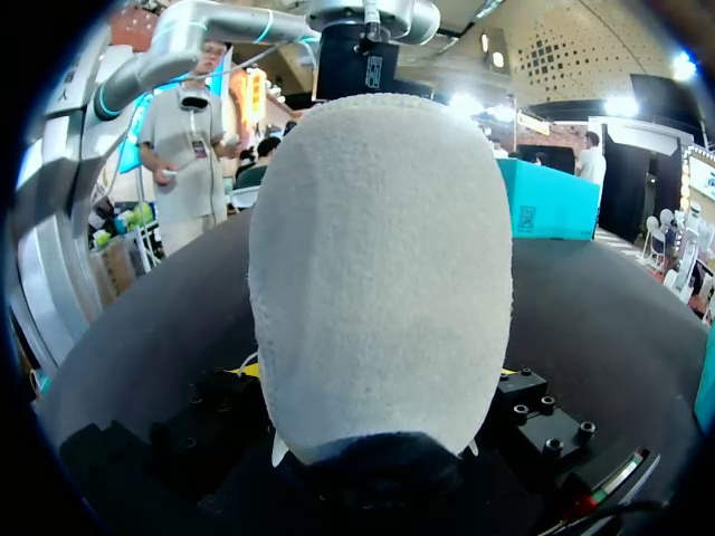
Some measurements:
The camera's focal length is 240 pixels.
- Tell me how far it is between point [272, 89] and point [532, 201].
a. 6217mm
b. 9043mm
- a. 6217mm
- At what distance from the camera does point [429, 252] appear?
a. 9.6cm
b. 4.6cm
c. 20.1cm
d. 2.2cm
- b. 4.6cm
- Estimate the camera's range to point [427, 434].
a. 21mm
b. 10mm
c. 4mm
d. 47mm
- d. 47mm
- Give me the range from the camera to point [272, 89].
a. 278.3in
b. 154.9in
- b. 154.9in
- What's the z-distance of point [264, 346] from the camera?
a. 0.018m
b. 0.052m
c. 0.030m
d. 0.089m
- b. 0.052m
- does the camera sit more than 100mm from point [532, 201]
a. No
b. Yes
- b. Yes
